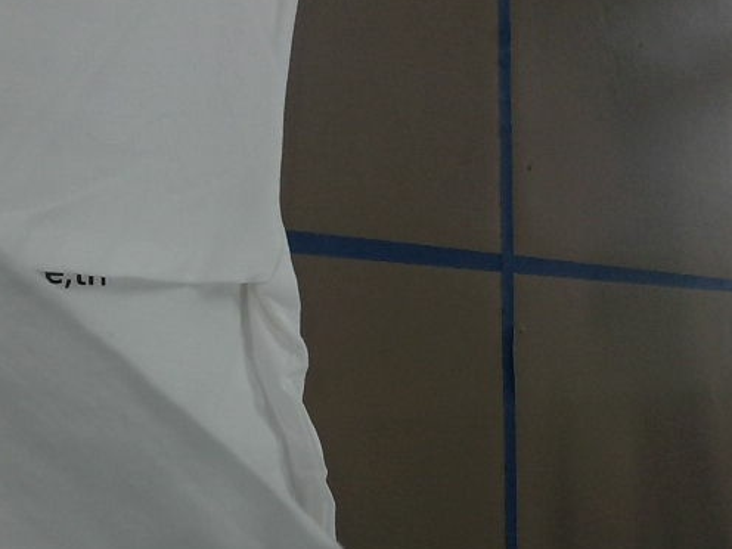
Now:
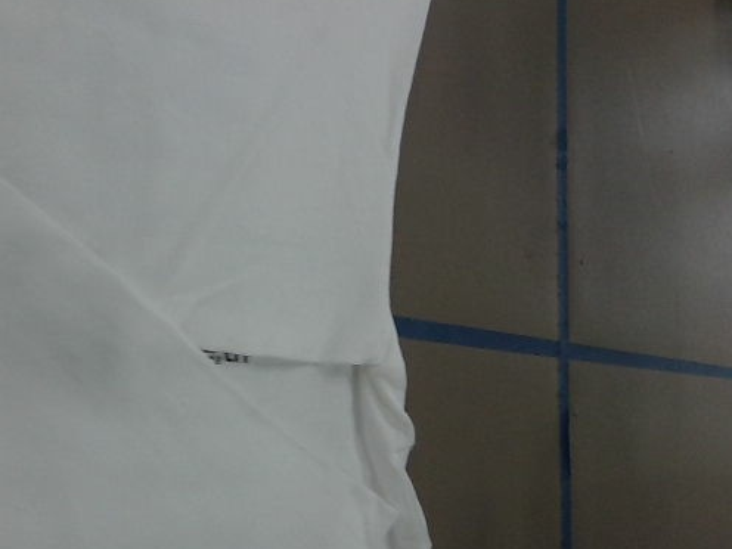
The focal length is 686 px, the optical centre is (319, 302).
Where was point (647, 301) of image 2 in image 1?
[609, 210]
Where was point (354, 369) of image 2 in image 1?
[242, 289]
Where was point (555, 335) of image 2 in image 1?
[497, 248]
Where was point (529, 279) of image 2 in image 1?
[461, 188]
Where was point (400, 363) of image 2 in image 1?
[292, 281]
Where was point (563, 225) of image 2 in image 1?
[503, 127]
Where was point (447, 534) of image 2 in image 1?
[365, 462]
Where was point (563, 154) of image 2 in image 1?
[502, 48]
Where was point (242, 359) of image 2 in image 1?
[99, 281]
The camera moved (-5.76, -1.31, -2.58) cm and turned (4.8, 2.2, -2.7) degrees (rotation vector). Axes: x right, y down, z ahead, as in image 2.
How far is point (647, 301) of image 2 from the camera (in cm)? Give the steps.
In image 1: (609, 210)
Lens distortion: small
Without the rotation = (609, 210) rotated by (-4.8, -2.2, 2.7) degrees = (579, 282)
Disparity in x = 579 − 647 = -68 px
Pixels from centre = 579 − 319 = 260 px
Depth = (focal length × move right − pixels from centre × move ahead) ÷ disparity = (686 × (-5.76) − 260 × (-2.58)) ÷ (-68) = (-3951.36 − (-670.8)) ÷ (-68) = -3280.56 ÷ (-68) = 48.2 cm
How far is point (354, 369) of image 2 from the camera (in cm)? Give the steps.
In image 1: (242, 289)
Lens distortion: small
Without the rotation = (242, 289) rotated by (-4.8, -2.2, 2.7) degrees = (214, 342)
Disparity in x = 214 − 354 = -140 px
Pixels from centre = 214 − 319 = -105 px
Depth = (focal length × move right − pixels from centre × move ahead) ÷ disparity = (686 × (-5.76) − (-105) × (-2.58)) ÷ (-140) = (-3951.36 − 270.9) ÷ (-140) = -4222.26 ÷ (-140) = 30.2 cm
